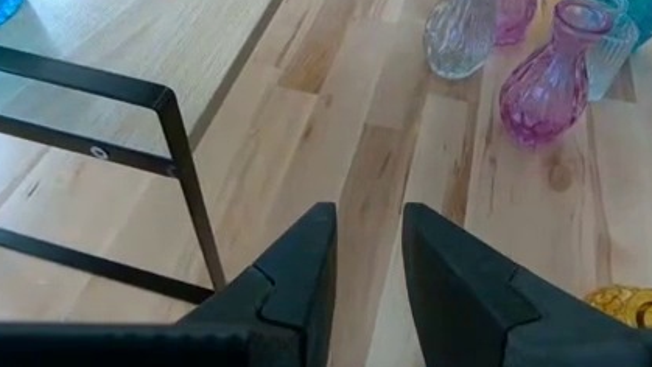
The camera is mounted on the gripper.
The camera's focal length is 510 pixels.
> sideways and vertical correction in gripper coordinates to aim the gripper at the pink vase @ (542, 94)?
14.3 cm to the right / 3.9 cm down
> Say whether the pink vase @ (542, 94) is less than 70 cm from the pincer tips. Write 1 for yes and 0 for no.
1
